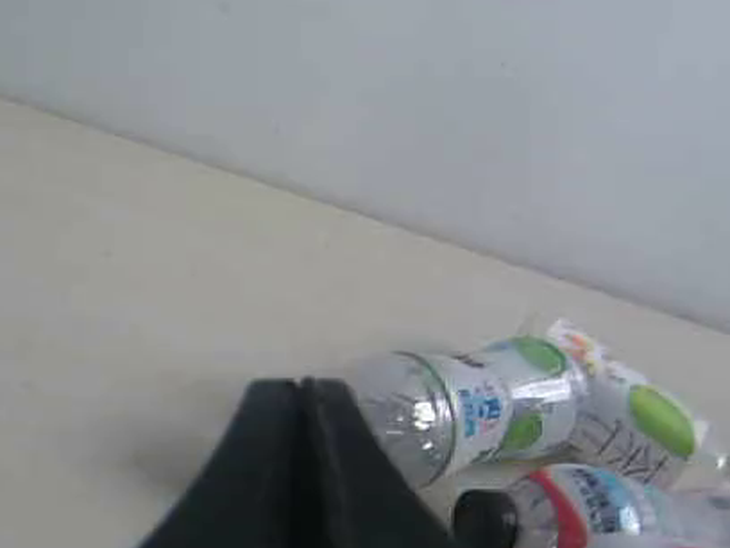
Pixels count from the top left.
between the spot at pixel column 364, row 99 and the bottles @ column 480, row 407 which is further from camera The spot at pixel column 364, row 99 lies farther out.
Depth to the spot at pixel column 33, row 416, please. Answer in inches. 15.8 in or so.
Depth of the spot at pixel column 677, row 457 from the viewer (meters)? 0.575 m, roughly.
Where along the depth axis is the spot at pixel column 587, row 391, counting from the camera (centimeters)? It's 58.7 cm away.
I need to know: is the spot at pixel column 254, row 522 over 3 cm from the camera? yes
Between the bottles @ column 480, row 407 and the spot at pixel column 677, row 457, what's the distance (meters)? Close to 0.174 m.
